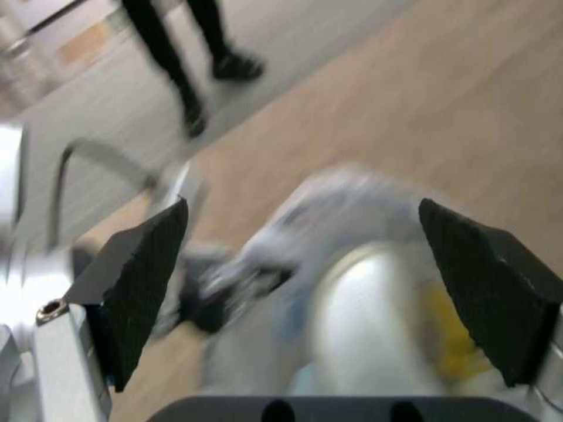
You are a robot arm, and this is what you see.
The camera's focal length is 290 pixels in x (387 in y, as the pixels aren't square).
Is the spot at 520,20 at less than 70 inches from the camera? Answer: yes
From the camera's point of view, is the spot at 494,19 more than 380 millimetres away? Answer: yes
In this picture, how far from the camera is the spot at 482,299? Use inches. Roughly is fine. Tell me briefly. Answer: The depth of the spot at 482,299 is 3 inches.
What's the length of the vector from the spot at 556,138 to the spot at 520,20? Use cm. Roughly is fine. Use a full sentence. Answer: A straight line from the spot at 556,138 to the spot at 520,20 would be 42 centimetres long.
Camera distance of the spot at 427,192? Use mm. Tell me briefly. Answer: The spot at 427,192 is at a depth of 634 millimetres.
